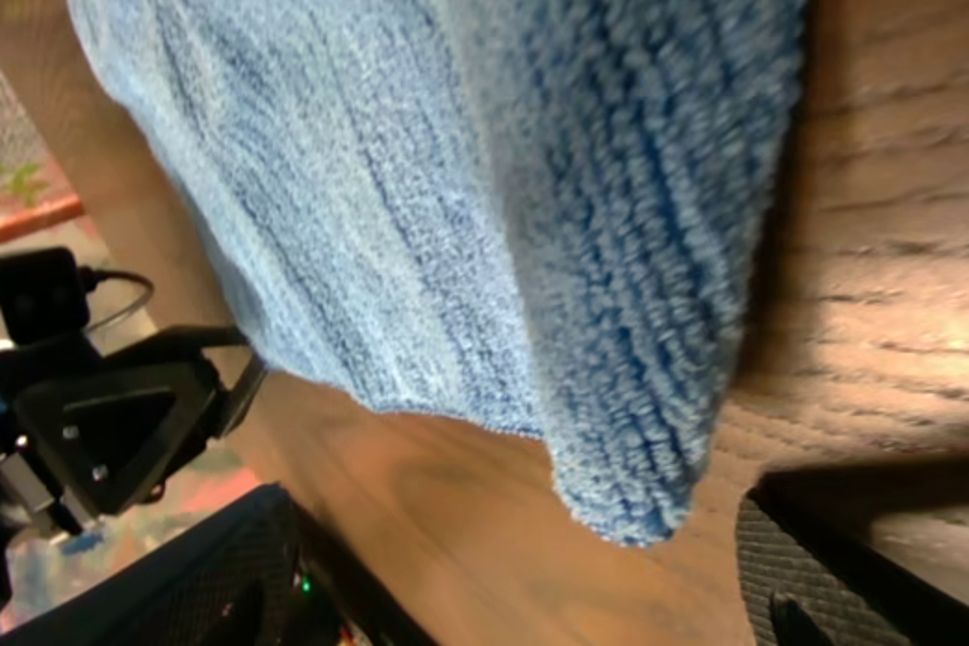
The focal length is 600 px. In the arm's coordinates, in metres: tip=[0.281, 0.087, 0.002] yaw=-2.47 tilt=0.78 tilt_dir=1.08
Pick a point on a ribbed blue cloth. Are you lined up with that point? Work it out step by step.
Ribbed blue cloth: at (466, 301)
Going straight down, the gripper lands at: (612, 432)
Offset right in the picture ≈ -0.036 m
Offset up in the picture ≈ 0.011 m
Picture right, in the arm's axes = (cos(yaw), sin(yaw)) = (cos(-2.47), sin(-2.47)) = (-0.783, -0.622)
Picture up, in the arm's axes = (-sin(yaw), cos(yaw)) = (0.622, -0.783)
Move = offset right · picture right + offset up · picture up = -0.036 · (-0.783, -0.622) + 0.011 · (0.622, -0.783) = (0.035, 0.014) m
Target = tip + move = (0.281, 0.087) + (0.035, 0.014) = (0.316, 0.101) m
Length of the move = √(0.035² + 0.014²) = 0.038 m
Lined up (within 0.02 m)? 0.038 ≥ 0.02, so no
